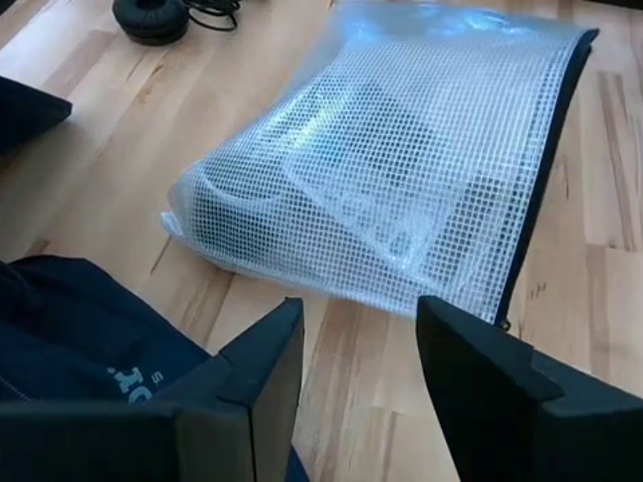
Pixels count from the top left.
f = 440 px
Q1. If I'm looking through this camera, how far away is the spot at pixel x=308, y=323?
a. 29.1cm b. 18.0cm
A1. a

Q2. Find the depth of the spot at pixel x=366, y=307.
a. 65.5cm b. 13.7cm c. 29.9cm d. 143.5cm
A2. c

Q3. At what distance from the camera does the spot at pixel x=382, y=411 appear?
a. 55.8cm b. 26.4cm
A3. b

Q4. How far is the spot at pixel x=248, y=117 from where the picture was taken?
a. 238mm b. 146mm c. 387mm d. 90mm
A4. c

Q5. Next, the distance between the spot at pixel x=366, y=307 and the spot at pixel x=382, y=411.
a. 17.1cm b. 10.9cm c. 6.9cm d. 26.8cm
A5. c

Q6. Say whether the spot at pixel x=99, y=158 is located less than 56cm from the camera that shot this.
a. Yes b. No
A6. a

